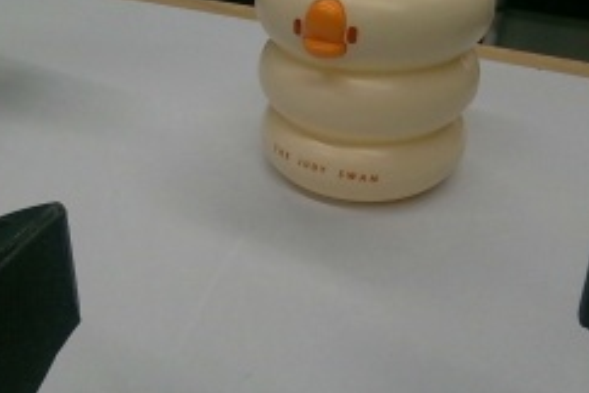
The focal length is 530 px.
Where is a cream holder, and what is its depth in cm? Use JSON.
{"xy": [359, 105], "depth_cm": 21.3}
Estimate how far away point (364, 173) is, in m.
0.229
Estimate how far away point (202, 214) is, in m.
0.245
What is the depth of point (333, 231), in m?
0.234
